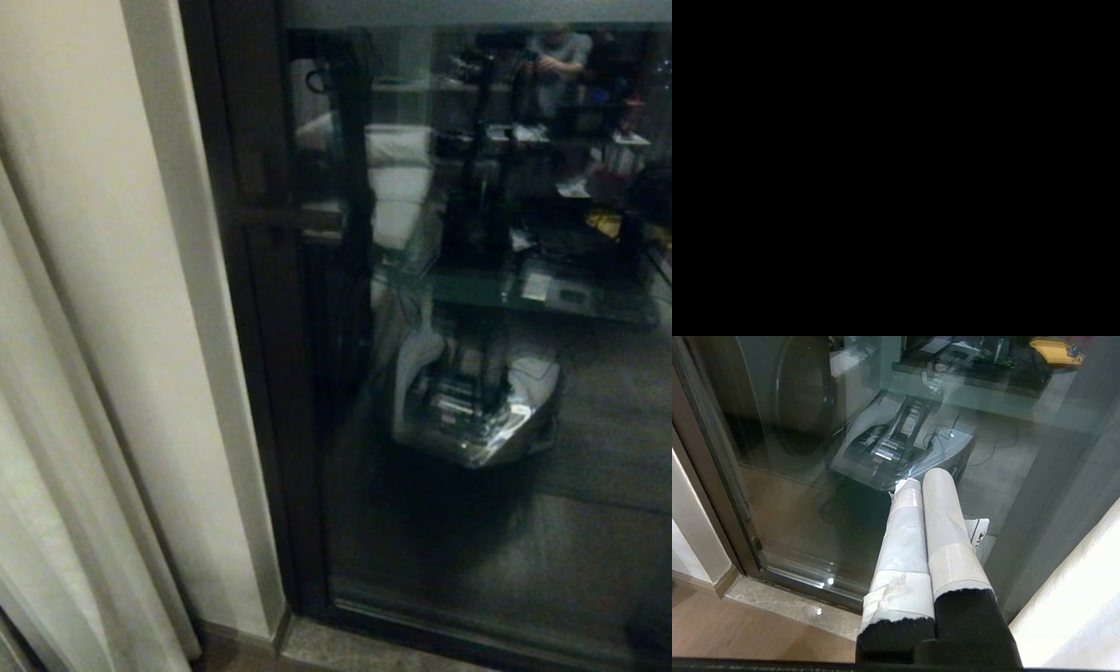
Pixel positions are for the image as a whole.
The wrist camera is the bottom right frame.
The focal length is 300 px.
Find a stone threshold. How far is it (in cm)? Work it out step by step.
Pixel: (792, 609)
Edges: (790, 617), (797, 595)
Span in pixels = √((797 - 790)² + (617 - 595)²) = 23 px
True span ≈ 7.2 cm
Distance = focal length × true span / span in pixels = 300 × 7.2 / 23 = 93.9 cm
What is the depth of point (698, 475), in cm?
76.9
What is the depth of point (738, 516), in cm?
84.5
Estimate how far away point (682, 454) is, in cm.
71.6
